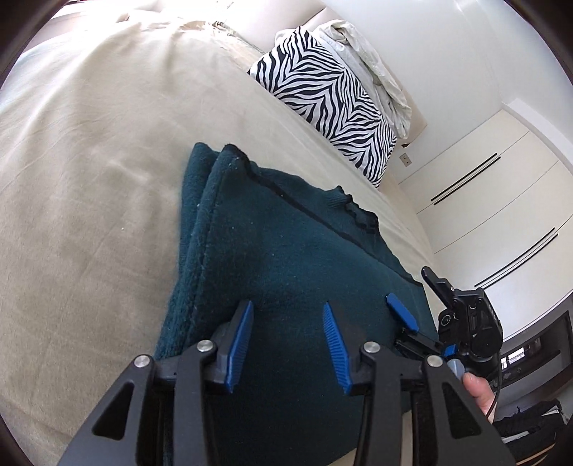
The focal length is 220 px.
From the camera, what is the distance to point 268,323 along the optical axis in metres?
0.121

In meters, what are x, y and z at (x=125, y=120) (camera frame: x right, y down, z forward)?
(-0.126, -0.101, 0.116)

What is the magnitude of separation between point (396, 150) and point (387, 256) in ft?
6.611

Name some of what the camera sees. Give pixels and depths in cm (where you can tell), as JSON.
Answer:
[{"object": "beige bed", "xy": [89, 161]}, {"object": "zebra-print pillow", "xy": [330, 96], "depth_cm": 52.4}, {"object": "crumpled white sheet", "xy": [372, 64]}, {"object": "dark teal fleece garment", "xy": [279, 251], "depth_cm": 15.7}]

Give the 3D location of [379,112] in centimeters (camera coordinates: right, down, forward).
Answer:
(33.4, -49.0, 63.4)

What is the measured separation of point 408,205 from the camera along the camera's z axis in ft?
3.878

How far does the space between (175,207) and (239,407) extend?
118 mm

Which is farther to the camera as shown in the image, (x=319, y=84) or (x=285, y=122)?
(x=319, y=84)

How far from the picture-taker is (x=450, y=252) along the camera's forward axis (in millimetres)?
1576

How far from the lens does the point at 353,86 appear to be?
0.543 meters

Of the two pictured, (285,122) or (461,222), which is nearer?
(285,122)

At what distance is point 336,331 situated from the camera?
8.9cm

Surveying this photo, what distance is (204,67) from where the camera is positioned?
0.274 meters

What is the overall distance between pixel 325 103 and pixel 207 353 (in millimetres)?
663

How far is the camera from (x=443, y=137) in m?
1.647

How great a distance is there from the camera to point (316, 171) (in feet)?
1.083

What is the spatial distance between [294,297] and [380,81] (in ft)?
3.044

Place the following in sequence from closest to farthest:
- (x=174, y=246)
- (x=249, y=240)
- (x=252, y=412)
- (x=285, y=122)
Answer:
(x=252, y=412), (x=174, y=246), (x=249, y=240), (x=285, y=122)
